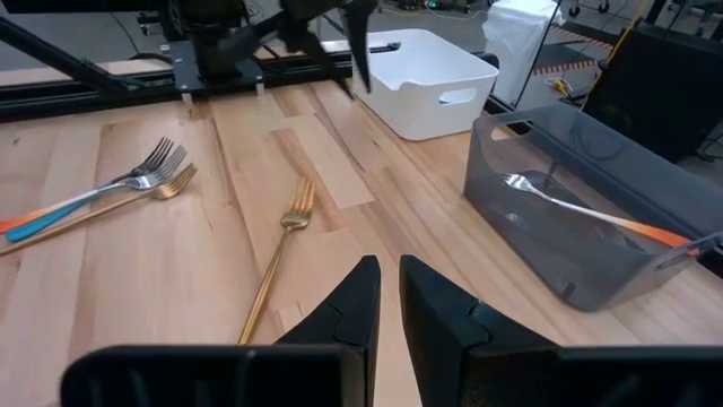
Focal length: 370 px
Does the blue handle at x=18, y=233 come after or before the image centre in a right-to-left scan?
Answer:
after
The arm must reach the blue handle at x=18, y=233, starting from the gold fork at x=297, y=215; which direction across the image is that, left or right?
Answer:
left
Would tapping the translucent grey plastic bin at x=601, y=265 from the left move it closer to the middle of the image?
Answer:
no
